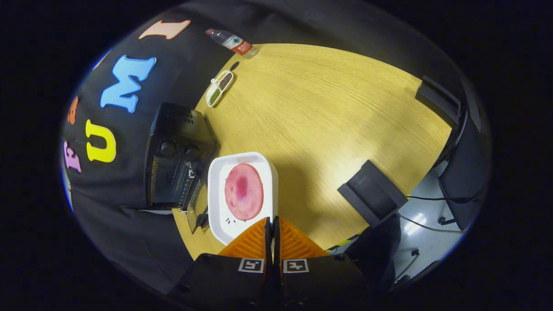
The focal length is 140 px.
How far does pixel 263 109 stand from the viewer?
301 mm

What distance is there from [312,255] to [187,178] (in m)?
0.457

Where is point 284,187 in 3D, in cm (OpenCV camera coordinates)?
(1.3, 5.8, 22.3)

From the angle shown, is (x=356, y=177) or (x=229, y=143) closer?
(x=356, y=177)

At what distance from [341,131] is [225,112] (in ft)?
1.192

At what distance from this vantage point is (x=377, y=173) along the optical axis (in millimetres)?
138

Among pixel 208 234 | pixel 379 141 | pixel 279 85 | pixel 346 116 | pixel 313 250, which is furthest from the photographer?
pixel 208 234

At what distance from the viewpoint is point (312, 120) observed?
8.58 inches

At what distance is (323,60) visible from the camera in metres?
0.226

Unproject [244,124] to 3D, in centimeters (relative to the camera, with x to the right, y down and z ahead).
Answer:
(-7.7, -8.6, 33.3)

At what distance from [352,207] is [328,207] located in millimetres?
34

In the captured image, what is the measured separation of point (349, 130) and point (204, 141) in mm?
330

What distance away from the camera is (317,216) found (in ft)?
0.579

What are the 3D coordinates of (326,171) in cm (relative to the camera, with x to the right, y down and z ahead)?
(6.7, 2.4, 18.6)

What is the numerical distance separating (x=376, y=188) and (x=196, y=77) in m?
0.844

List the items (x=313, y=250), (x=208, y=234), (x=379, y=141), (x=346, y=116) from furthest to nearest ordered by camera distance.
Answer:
(x=208, y=234)
(x=346, y=116)
(x=379, y=141)
(x=313, y=250)

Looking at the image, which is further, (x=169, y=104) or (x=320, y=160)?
(x=169, y=104)

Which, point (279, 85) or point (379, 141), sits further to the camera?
point (279, 85)

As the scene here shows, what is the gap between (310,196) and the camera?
0.631 ft

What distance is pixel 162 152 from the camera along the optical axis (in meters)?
0.261

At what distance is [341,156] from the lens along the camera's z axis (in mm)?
177

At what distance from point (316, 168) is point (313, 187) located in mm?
31

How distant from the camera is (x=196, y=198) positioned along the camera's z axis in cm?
43.4
